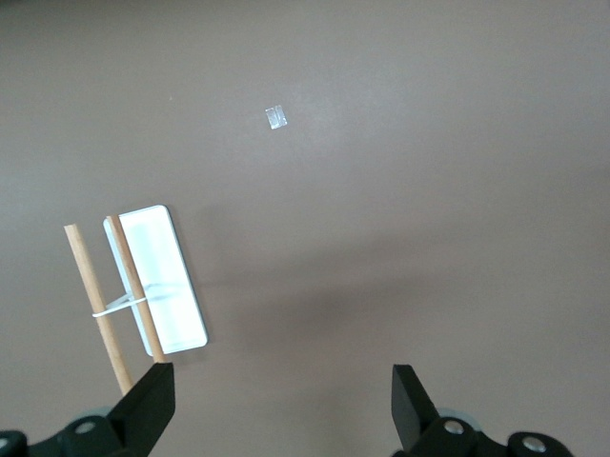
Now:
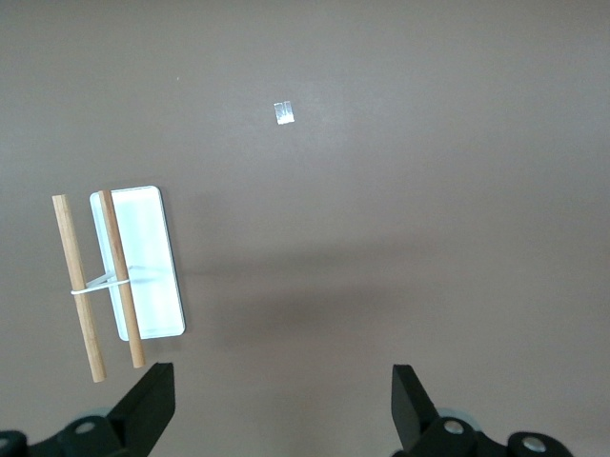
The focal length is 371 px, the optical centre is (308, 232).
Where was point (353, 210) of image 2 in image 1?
[357, 205]
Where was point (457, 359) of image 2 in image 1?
[483, 343]
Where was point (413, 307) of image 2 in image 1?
[430, 296]
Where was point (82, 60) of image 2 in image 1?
[81, 94]
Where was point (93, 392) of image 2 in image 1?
hidden
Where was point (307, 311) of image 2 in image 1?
[324, 310]
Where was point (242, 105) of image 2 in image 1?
[235, 115]
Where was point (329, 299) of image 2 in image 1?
[344, 296]
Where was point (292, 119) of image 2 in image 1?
[285, 122]
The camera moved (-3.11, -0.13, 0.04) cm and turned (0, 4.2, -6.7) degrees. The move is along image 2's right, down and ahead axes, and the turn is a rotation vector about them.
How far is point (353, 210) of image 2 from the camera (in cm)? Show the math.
Same point in image 1: (357, 205)
Lens distortion: small
With the camera's turn undone = (357, 205) rotated by (0, -4.2, 6.7) degrees = (332, 209)
Shift in x = 332 - 353 = -21 px
Pixels from centre = 332 - 308 = 24 px
Depth = (focal length * move right - pixels from centre * move ahead) / shift = (371 * (-3.11) - 24 * 0.04) / (-21) = (-1153.81 - 0.96) / (-21) = -1154.77 / (-21) = 55.0 cm
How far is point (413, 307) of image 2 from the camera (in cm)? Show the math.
Same point in image 1: (430, 296)
Lens distortion: small
With the camera's turn undone = (430, 296) rotated by (0, -4.2, 6.7) degrees = (393, 307)
Shift in x = 393 - 413 = -20 px
Pixels from centre = 393 - 308 = 85 px
Depth = (focal length * move right - pixels from centre * move ahead) / shift = (371 * (-3.11) - 85 * 0.04) / (-20) = (-1153.81 - 3.4) / (-20) = -1157.21 / (-20) = 57.9 cm
